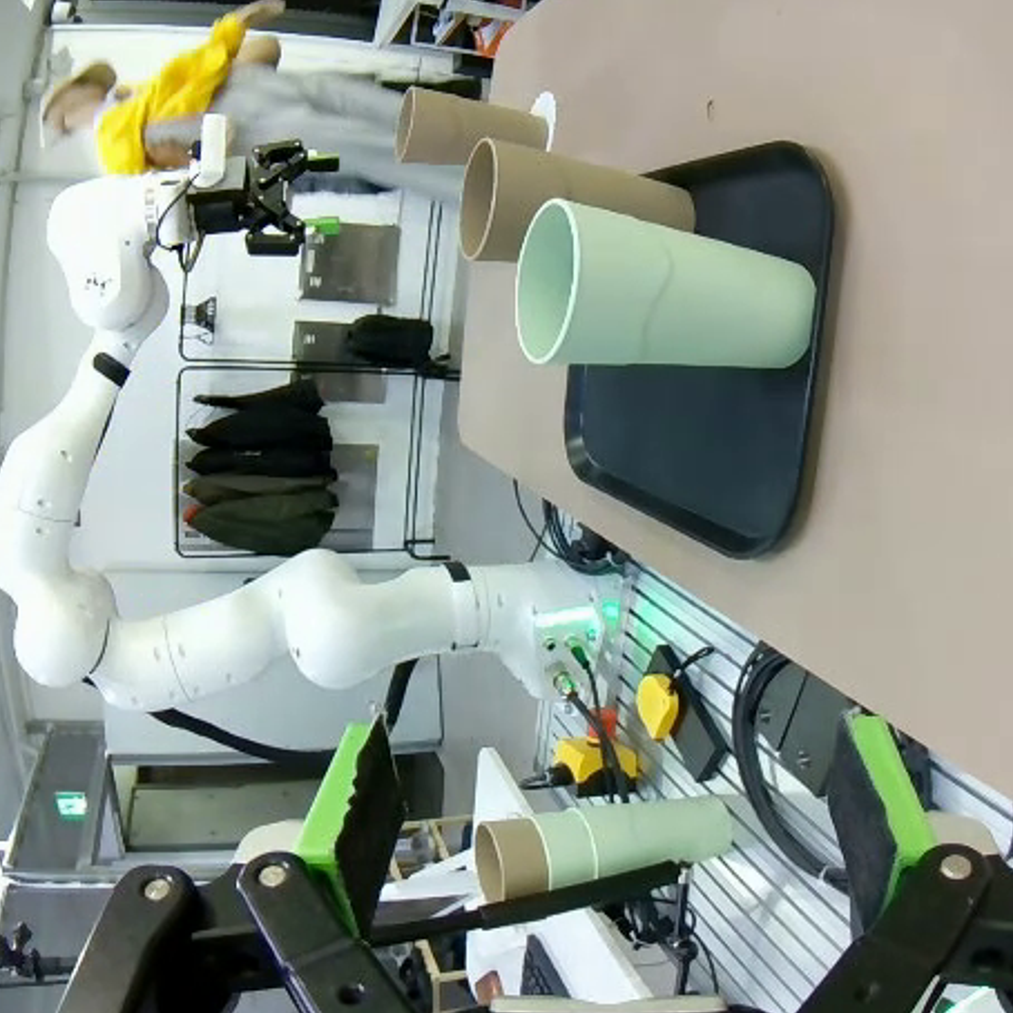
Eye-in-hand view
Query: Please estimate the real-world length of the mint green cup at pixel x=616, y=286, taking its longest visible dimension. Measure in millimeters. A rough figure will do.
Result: 171 mm
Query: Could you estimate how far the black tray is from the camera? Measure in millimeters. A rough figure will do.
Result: 565 mm
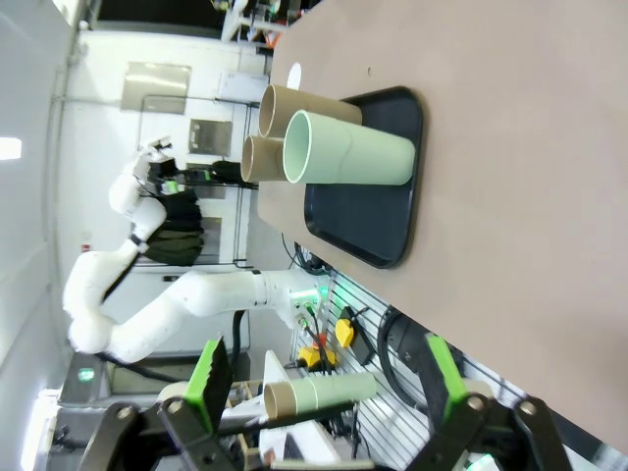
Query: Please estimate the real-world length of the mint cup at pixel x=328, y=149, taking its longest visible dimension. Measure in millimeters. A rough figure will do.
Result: 172 mm
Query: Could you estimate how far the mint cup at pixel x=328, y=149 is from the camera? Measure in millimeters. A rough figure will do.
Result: 383 mm
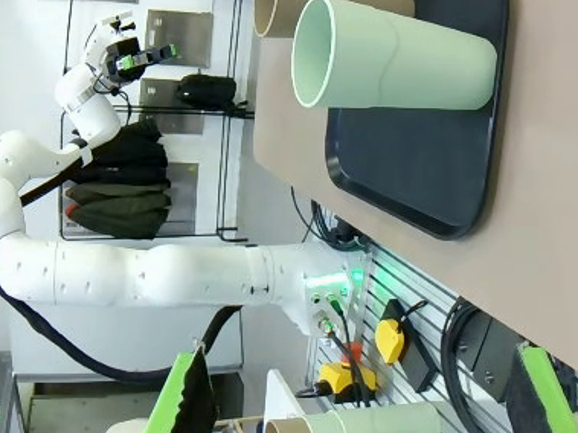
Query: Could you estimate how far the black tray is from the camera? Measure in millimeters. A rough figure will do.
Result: 565 mm
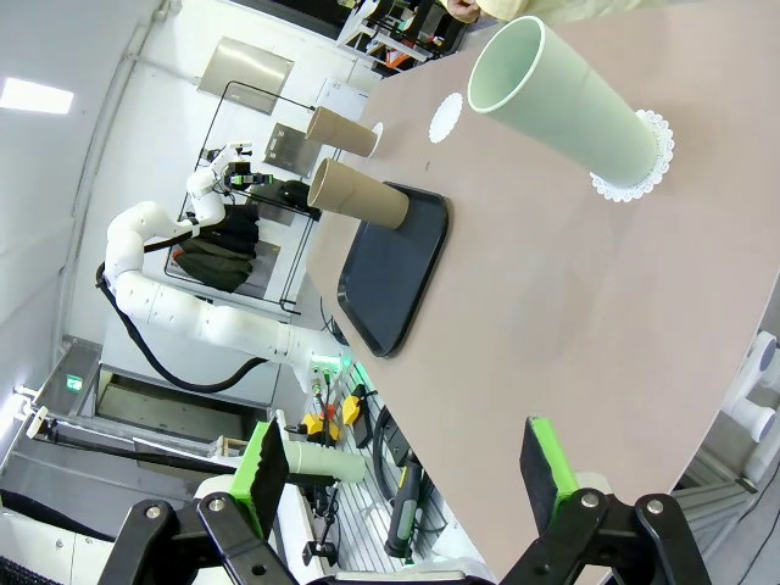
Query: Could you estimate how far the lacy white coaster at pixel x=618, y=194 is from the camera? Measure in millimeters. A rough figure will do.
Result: 357 mm
